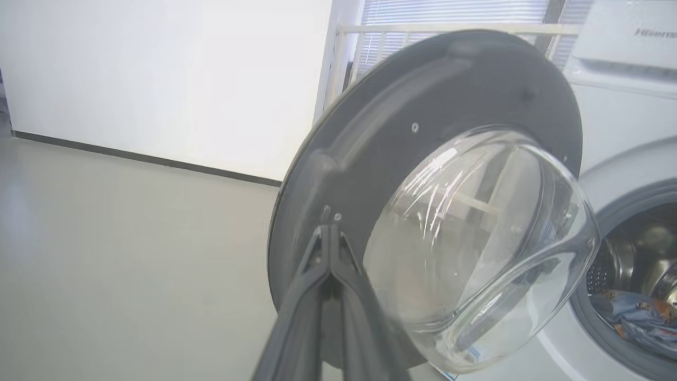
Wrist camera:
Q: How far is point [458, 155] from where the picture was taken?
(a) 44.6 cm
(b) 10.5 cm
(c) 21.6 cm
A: c
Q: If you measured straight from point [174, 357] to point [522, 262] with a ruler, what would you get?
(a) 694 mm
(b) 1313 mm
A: a
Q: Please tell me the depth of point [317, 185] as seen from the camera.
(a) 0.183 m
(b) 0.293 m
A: a
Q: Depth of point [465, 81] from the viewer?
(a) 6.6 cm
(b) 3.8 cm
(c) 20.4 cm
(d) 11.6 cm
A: c
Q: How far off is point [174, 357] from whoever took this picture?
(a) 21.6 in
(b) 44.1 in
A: a
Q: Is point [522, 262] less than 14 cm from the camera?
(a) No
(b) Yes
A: a
